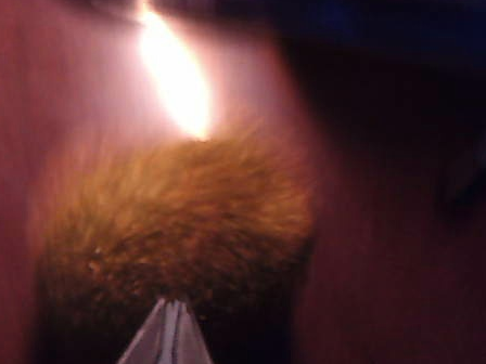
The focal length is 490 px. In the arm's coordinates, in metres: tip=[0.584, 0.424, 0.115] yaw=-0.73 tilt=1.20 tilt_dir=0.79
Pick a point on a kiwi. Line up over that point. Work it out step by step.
Kiwi: pixel (178, 225)
Spot straight below the gripper: (163, 357)
Gap right in the picture ~ 0.001 m
Gap up in the picture ~ 0.037 m
Picture right, in the arm's axes = (cos(yaw), sin(yaw)) = (cos(-0.73), sin(-0.73)) = (0.745, -0.667)
Picture up, in the arm's axes = (-sin(yaw), cos(yaw)) = (0.667, 0.745)
Move = gap right * picture right + gap up * picture up = 0.001 * (0.745, -0.667) + 0.037 * (0.667, 0.745) = (0.025, 0.027) m
New position = tip + move = (0.584, 0.424) + (0.025, 0.027) = (0.609, 0.451) m
Length of the move = sqrt(0.025**2 + 0.027**2) = 0.037 m
Lined up to begin with (within 0.02 m)? 0.037 >= 0.02, so no
